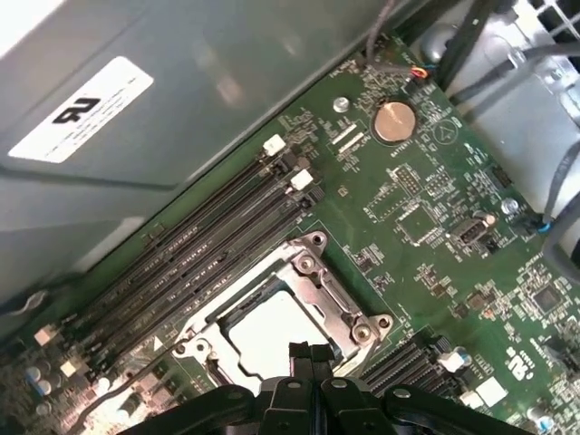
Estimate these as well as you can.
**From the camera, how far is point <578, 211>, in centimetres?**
14.4 cm.

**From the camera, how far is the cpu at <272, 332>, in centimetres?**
18.6 cm.

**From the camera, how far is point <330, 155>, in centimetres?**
18.7 cm.

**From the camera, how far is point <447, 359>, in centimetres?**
17.4 cm.

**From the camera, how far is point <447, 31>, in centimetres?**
19.6 cm.

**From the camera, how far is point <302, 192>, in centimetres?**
17.8 cm.

